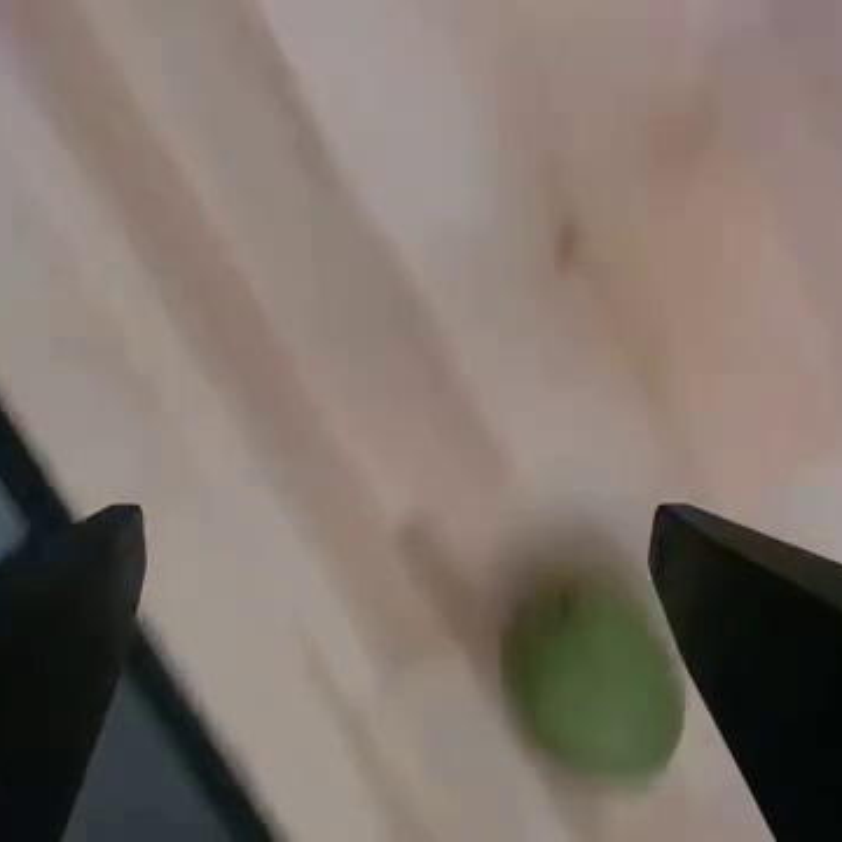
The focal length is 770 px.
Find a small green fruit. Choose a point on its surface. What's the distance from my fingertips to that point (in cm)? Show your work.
Where the fingertips would meet: at (420, 547), depth ≈ 10.9 cm
Small green fruit: at (595, 681), depth ≈ 19.8 cm
Ahead = object depth - fingertip depth = 19.8 - 10.9 = 8.9 cm
Right of the fingertips ≈ 5.4 cm
Down from the fingertips ≈ 5.0 cm
Straight-line distance = √(ahead² + right² + down²) = √(8.9² + 5.4² + 5.0²) = 11.5 cm
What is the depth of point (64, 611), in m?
0.08
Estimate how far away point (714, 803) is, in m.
0.24
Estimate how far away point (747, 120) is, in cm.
19.1
